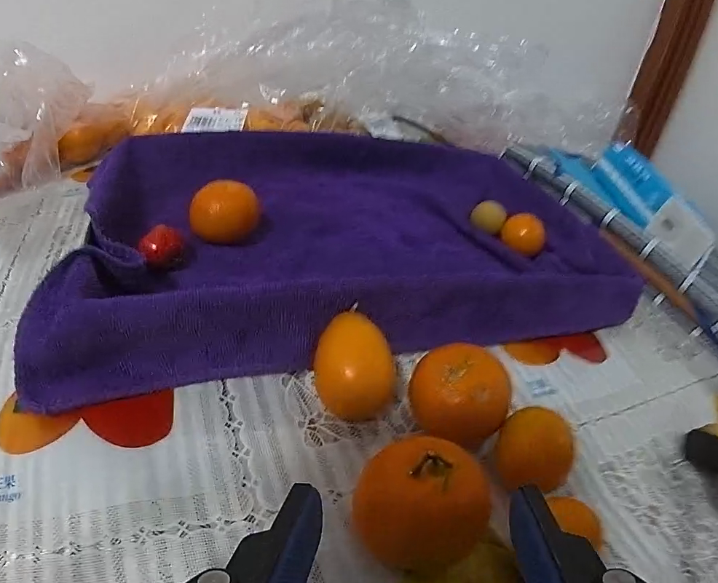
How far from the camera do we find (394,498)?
11.2cm

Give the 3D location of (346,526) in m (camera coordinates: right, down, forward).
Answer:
(-0.006, 0.077, 0.133)

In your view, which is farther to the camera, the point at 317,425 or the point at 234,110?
the point at 234,110

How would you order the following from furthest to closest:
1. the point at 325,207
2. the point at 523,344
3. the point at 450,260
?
the point at 325,207 → the point at 450,260 → the point at 523,344

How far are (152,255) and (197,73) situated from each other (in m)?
0.277

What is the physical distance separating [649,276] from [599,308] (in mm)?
115

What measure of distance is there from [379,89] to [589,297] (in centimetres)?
31.9

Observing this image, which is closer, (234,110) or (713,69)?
(234,110)

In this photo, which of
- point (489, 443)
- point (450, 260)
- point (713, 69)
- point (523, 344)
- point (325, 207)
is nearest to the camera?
point (489, 443)

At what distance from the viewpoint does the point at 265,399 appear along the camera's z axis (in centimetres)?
17.3

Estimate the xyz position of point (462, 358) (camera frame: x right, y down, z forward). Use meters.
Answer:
(0.039, 0.025, 0.167)

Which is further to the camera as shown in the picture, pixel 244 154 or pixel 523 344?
pixel 244 154

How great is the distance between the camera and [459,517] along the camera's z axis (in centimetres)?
10.9

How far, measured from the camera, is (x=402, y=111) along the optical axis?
0.441 m

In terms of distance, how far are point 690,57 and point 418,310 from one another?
736 mm

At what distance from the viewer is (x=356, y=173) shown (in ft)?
1.184

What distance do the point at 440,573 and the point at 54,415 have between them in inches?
6.17

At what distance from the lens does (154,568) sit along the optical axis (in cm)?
10.8

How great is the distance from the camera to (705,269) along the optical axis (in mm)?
395

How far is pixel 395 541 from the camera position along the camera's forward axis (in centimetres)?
10.8

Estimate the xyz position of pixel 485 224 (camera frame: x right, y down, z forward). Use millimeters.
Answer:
(89, -50, 311)

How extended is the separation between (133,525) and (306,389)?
0.089 meters

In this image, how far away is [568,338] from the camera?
0.249 m
